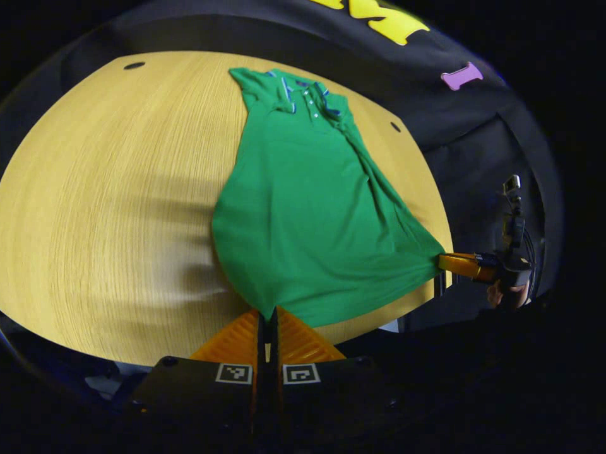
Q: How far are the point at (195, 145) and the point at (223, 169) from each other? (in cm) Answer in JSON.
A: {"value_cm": 5.2}
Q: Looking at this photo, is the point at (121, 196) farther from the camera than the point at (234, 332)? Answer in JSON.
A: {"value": true}
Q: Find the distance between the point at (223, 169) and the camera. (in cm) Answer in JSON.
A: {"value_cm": 20.7}
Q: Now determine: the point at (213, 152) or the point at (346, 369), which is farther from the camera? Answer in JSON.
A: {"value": "point at (213, 152)"}
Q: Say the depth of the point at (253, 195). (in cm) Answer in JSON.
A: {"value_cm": 21.4}
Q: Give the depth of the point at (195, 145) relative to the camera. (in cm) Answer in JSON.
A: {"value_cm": 19.7}
